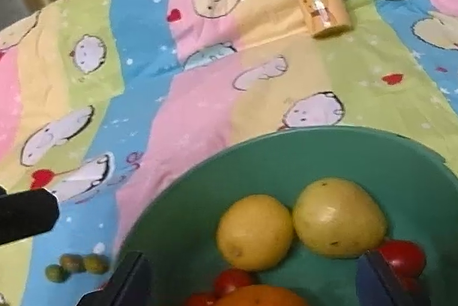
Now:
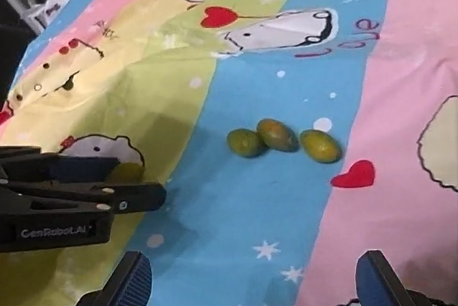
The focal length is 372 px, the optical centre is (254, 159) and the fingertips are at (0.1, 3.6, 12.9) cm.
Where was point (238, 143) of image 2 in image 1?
[50, 274]
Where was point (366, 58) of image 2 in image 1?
[117, 192]
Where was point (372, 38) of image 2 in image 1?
[133, 169]
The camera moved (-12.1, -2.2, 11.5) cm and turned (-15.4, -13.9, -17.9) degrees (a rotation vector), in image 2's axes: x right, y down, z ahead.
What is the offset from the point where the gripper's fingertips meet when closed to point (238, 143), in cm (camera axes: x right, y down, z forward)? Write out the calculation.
Same point in image 1: (50, 274)
Lens distortion: too large to triangulate
Depth ~ 25.9 cm
Right of the camera = (x - centre x) * depth / focal length = (238 - 254) * 25.9 / 372 = -1.1 cm
Down from the camera = (y - centre y) * depth / focal length = (143 - 159) * 25.9 / 372 = -1.1 cm
Offset = (right, down, depth) - fingertips = (-1.1, -1.1, 25.9) - (0.1, 3.6, 12.9) = (-1.2, -4.7, 13.0) cm
Between the fingers? no
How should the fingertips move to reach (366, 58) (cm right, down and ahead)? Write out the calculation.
Same point in image 1: (117, 192)
Lens distortion: too large to triangulate
Depth ~ 25.7 cm
Right of the camera ~ 8.2 cm
Down from the camera ~ -7.4 cm
Offset = (right, down, depth) - fingertips = (8.2, -7.4, 25.7) - (0.1, 3.6, 12.9) = (8.1, -11.0, 12.8) cm
Between the fingers? no
